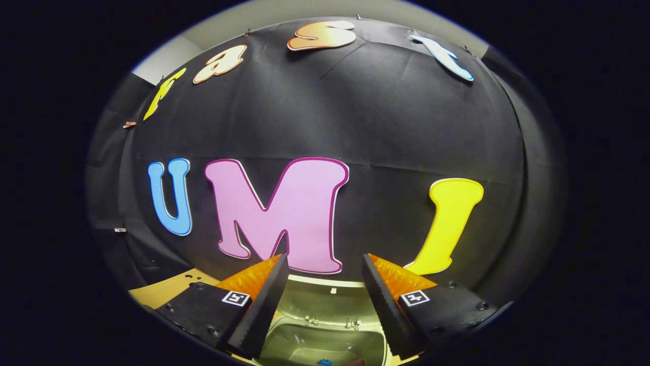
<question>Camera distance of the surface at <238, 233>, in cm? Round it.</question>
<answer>34 centimetres</answer>
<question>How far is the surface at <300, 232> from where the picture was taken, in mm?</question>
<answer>311 millimetres</answer>
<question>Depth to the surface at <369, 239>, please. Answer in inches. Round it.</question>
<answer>12 inches</answer>
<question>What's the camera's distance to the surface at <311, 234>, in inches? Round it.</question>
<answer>12 inches</answer>
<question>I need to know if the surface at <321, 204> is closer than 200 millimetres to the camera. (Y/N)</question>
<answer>N</answer>
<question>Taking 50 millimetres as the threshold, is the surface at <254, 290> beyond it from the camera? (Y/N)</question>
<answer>Y</answer>
